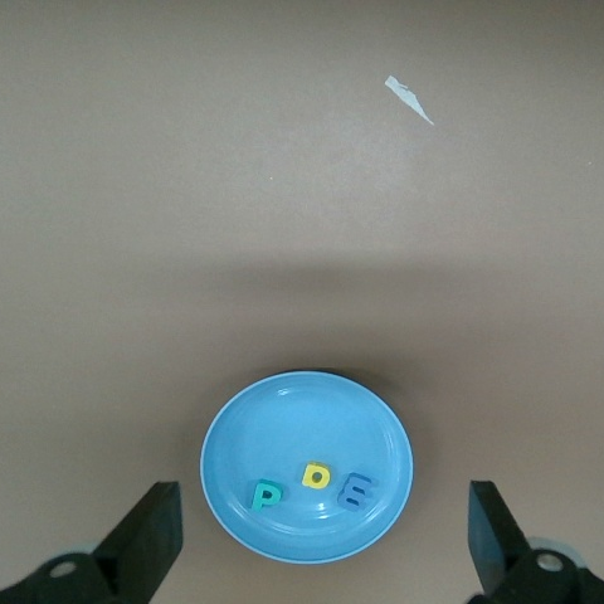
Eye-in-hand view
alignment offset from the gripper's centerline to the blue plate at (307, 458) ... Left: 2 inches, down: 4 inches
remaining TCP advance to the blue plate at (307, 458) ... 12 inches
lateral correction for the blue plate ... Left
